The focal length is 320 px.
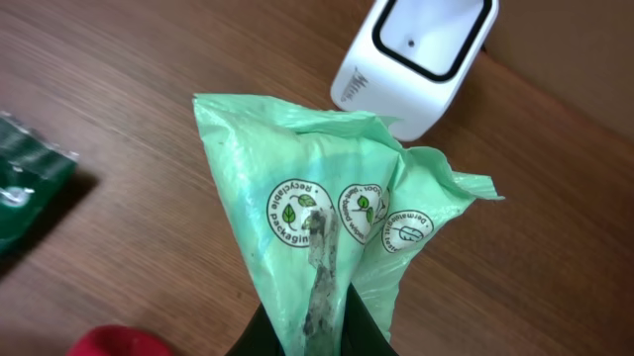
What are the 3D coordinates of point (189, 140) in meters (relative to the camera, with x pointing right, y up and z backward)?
(-0.101, 0.029, -0.260)

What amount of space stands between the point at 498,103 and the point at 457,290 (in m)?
0.196

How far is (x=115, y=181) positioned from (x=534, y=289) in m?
0.361

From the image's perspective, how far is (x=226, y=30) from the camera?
0.294 meters

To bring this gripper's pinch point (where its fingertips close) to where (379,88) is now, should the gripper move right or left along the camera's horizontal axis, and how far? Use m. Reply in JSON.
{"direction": "right", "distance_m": 0.050}

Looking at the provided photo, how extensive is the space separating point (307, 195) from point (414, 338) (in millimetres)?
238

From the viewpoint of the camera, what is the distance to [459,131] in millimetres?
312

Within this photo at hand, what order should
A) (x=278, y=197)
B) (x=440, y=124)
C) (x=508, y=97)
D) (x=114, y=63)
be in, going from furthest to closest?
(x=508, y=97) → (x=440, y=124) → (x=114, y=63) → (x=278, y=197)

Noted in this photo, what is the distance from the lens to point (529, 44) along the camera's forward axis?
322 millimetres

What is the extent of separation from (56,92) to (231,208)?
27.2 cm

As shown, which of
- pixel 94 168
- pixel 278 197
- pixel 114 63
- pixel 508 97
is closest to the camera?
pixel 278 197

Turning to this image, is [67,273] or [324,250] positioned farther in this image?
[67,273]

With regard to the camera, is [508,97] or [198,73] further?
[508,97]

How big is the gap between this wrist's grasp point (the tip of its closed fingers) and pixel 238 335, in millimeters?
166

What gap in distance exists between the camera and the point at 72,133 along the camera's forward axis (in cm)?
24.5

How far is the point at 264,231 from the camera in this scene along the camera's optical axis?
6.3 centimetres

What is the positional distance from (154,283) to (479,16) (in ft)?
1.024

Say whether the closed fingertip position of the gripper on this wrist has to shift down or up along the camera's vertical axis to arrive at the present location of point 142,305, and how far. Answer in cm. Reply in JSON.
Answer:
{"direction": "down", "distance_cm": 5.5}

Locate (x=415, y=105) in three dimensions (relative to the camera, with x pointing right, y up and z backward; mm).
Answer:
(76, 53, -239)

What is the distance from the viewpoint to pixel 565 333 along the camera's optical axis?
0.907 ft

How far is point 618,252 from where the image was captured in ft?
1.013

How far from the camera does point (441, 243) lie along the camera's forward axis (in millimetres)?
278

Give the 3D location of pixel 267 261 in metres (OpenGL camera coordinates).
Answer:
(-0.009, -0.016, -0.063)

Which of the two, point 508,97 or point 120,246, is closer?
point 120,246

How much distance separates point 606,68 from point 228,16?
364 mm

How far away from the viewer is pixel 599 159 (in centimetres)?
33.6

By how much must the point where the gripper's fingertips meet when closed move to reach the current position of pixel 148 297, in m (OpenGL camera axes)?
(-0.117, -0.050, -0.131)
